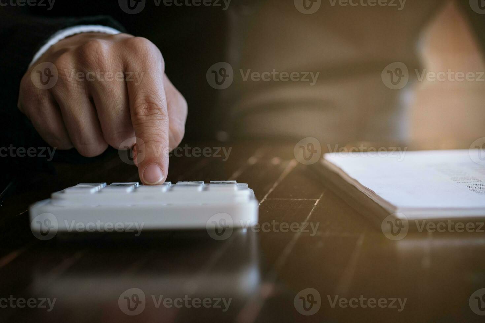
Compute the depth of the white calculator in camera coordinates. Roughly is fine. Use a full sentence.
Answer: The white calculator is at a depth of 20 cm.
